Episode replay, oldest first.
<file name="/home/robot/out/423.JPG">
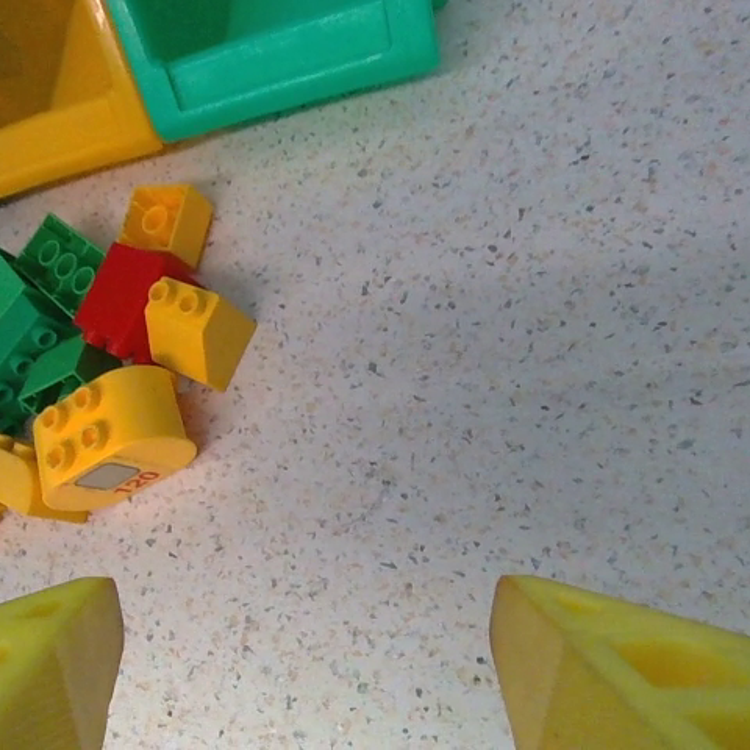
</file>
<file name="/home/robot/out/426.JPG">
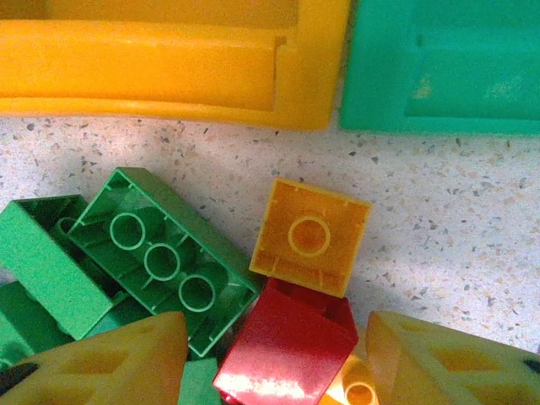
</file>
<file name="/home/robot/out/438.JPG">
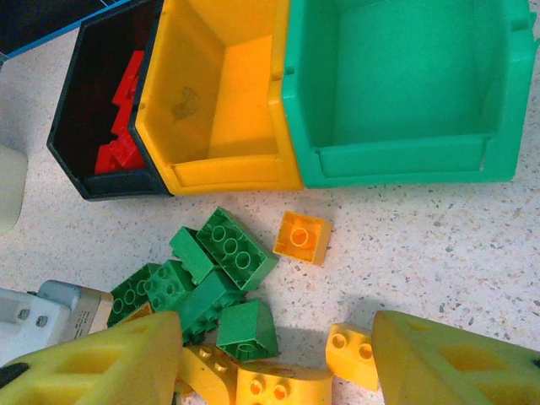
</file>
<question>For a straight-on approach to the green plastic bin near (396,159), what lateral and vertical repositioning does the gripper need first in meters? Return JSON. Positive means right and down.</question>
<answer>{"right_m": 0.072, "down_m": -0.010}</answer>
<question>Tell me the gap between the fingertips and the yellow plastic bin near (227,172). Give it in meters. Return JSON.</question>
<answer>{"result_m": 0.170}</answer>
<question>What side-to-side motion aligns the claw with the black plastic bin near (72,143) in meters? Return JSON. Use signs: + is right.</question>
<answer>{"right_m": -0.196}</answer>
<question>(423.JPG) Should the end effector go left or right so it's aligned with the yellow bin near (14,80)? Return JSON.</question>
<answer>{"result": "left"}</answer>
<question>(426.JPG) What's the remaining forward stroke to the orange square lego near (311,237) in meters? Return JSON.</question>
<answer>{"result_m": 0.024}</answer>
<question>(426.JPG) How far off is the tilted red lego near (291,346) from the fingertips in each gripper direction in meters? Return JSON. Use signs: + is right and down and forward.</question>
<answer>{"right_m": 0.005, "down_m": 0.010, "forward_m": 0.002}</answer>
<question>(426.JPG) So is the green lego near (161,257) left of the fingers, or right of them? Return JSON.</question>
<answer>{"result": "left"}</answer>
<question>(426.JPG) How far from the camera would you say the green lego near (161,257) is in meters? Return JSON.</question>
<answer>{"result_m": 0.115}</answer>
